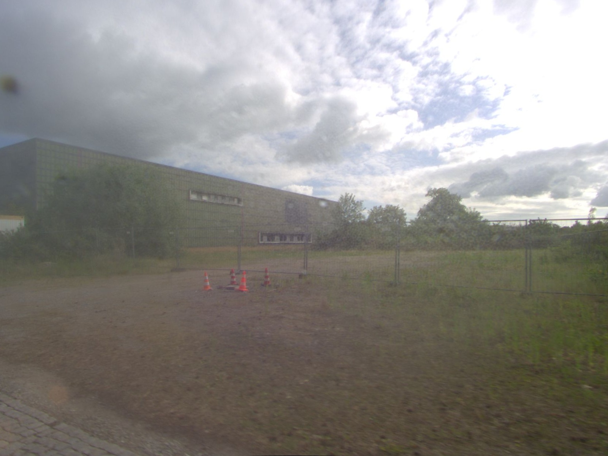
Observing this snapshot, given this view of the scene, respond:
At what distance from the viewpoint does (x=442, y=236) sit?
62.2 meters

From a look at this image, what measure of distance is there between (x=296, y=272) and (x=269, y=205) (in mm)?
48729

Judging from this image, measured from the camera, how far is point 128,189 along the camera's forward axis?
950 inches

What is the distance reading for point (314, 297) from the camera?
31.4 feet

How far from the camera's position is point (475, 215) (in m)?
72.7

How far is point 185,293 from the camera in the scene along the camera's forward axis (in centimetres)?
1004

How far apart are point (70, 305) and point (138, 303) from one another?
1.50 m

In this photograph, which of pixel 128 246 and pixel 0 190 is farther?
pixel 0 190

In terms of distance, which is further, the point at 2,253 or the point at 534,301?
the point at 2,253

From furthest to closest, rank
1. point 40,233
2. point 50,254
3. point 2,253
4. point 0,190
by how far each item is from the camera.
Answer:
point 0,190 > point 40,233 > point 50,254 > point 2,253

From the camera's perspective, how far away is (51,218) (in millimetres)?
22827

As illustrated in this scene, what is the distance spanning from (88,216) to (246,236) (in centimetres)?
3475

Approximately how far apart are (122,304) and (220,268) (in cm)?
964

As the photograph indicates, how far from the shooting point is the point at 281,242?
67.1 metres

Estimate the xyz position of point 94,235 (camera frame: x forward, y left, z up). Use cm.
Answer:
(2514, 1436, -50)

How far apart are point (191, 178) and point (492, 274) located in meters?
40.7

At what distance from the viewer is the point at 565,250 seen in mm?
28301

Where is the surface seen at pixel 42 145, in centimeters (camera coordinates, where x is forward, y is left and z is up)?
(3345, 2386, 722)

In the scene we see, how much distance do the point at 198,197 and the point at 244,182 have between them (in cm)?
983

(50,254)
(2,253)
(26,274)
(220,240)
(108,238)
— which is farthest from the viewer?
(220,240)

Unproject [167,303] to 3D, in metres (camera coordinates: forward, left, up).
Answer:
(8.79, 3.27, -1.74)

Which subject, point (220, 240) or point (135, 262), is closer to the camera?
point (135, 262)

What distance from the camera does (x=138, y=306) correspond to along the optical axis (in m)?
8.41
